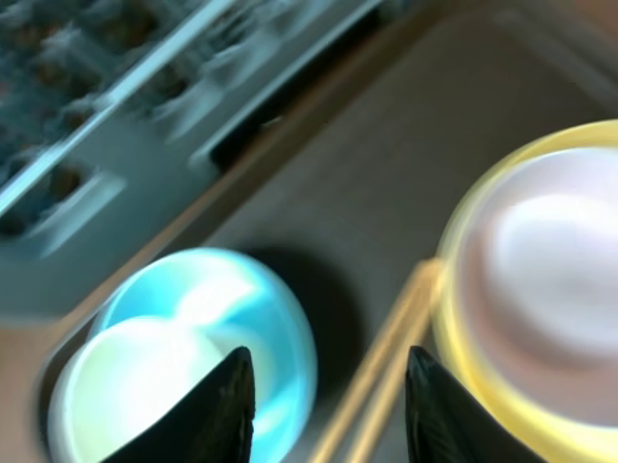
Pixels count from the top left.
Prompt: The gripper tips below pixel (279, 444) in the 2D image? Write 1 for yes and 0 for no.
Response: 0

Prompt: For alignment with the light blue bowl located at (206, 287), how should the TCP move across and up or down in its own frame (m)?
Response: 0.069 left, 0.059 down

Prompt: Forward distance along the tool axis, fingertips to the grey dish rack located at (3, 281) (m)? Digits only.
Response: 0.112

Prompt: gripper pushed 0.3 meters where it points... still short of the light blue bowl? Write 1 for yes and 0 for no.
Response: 0

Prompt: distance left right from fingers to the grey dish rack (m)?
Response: 0.168 left

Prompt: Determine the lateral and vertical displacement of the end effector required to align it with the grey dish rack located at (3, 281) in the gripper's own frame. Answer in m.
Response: 0.168 left, 0.043 down

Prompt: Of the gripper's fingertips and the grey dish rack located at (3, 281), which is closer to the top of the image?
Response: the grey dish rack located at (3, 281)

